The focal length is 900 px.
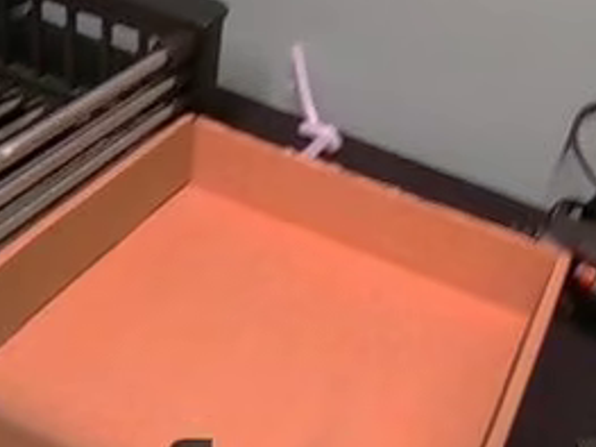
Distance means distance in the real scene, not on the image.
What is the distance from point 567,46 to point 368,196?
0.136 metres

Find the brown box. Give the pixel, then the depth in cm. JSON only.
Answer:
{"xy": [506, 393], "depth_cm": 32.1}

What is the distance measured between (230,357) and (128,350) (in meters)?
0.041

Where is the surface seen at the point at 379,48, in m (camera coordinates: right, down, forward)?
(0.047, -0.101, 0.510)

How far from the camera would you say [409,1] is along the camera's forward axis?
19.20 inches

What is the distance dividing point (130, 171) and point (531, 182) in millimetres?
230

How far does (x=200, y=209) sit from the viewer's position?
456 mm

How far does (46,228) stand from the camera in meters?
0.365

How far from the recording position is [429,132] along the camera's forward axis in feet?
1.712

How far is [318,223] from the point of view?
1.478 ft

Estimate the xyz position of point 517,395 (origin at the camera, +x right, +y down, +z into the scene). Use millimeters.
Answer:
(80, 62, 319)

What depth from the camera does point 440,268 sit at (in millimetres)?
430

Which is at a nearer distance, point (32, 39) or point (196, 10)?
point (196, 10)

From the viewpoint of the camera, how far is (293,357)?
380mm

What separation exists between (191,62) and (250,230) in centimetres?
8.8

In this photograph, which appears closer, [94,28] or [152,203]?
[152,203]

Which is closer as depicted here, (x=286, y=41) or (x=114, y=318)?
(x=114, y=318)

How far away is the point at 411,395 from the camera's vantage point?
36.9cm
